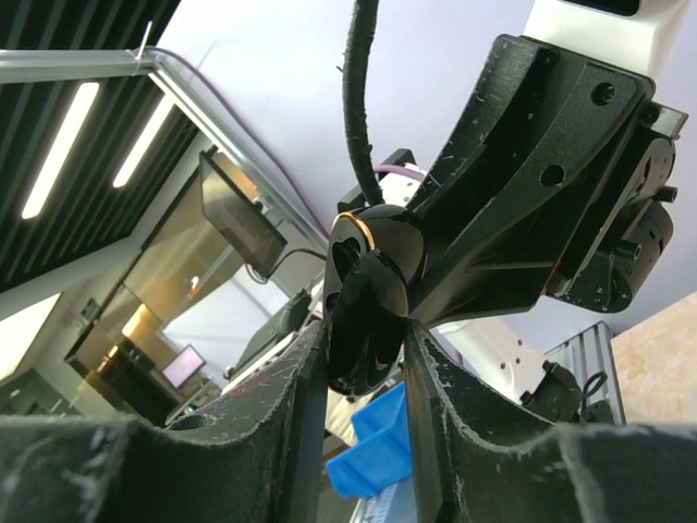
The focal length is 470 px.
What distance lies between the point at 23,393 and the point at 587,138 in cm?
601.2

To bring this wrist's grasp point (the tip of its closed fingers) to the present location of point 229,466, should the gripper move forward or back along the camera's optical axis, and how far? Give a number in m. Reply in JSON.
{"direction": "back", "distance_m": 0.104}

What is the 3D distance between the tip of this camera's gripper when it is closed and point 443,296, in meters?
0.039

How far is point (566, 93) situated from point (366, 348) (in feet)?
0.422

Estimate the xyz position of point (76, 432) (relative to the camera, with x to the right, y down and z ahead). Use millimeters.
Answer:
(-19, 12, 35)

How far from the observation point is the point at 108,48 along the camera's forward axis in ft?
8.486

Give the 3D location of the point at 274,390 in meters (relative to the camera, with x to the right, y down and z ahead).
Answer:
(-0.014, 0.024, 0.089)

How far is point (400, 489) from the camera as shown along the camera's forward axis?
0.881 meters

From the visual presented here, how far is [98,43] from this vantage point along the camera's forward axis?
8.222 feet

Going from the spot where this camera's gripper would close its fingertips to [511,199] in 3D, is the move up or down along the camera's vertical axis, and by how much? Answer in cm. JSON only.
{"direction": "up", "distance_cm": 4.4}

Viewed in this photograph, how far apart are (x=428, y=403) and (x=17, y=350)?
18.479ft

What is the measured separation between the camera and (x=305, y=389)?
3.55 inches

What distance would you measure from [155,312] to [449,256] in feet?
15.426

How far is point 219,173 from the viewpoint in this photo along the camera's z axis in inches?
33.32

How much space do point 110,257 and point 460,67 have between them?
4480mm

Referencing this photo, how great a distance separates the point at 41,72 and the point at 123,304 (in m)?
4.247

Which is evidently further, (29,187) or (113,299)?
(113,299)

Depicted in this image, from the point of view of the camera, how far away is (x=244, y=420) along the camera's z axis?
0.074m

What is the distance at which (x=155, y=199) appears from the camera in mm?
4419

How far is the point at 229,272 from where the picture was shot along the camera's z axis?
4136 mm

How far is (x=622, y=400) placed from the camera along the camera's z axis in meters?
0.607

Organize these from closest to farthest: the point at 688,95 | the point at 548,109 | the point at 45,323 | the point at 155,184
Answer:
the point at 548,109, the point at 688,95, the point at 155,184, the point at 45,323

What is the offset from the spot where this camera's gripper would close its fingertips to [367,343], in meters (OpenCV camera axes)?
(-0.001, 0.002, -0.014)

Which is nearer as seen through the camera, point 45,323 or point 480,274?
point 480,274

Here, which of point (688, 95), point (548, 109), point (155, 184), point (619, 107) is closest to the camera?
point (619, 107)

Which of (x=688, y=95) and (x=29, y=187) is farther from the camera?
(x=29, y=187)

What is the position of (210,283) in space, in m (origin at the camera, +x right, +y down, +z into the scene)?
(-1.185, 0.194, 4.165)
